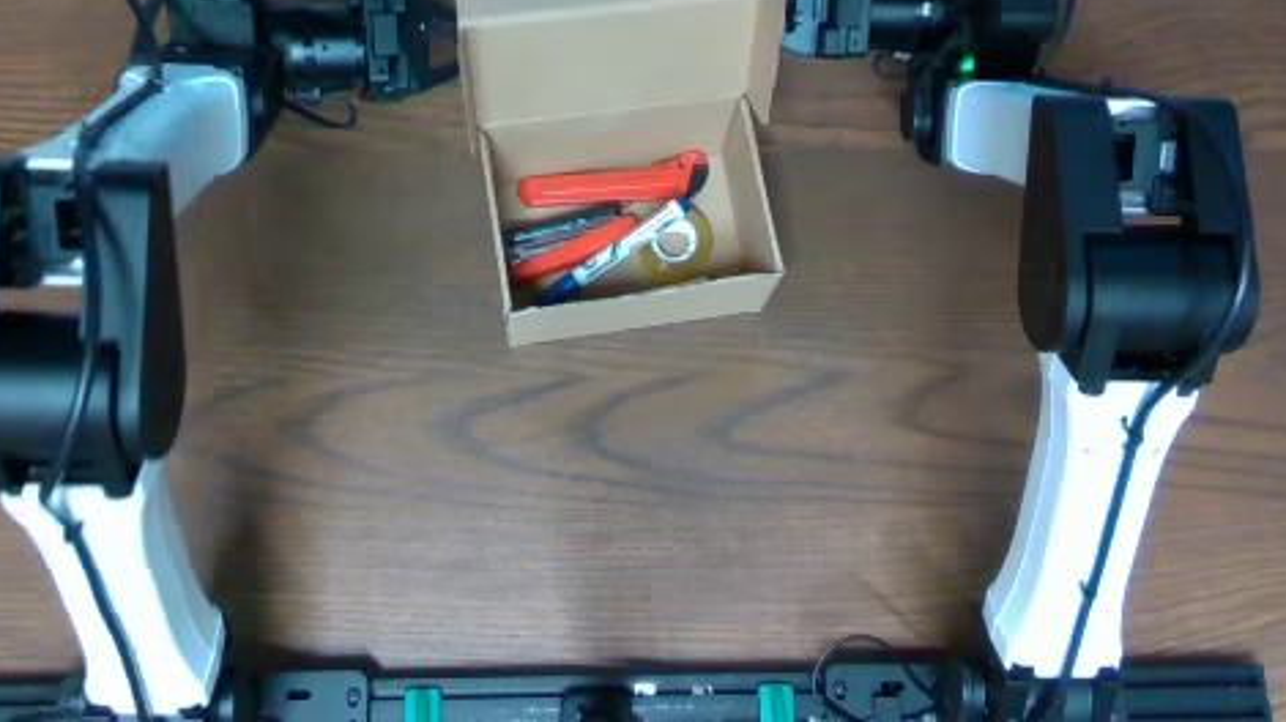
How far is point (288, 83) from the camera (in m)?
0.80
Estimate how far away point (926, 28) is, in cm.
82.0
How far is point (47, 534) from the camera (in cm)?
55.6
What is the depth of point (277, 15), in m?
0.79
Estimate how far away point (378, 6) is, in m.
0.77
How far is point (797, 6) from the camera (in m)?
0.84
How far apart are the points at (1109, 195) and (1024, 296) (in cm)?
6.9
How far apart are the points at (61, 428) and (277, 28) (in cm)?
34.7
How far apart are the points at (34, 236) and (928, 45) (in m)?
0.57
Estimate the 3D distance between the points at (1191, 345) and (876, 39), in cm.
31.4
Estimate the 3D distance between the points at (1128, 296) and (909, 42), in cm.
29.9
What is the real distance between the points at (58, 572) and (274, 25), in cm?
35.6
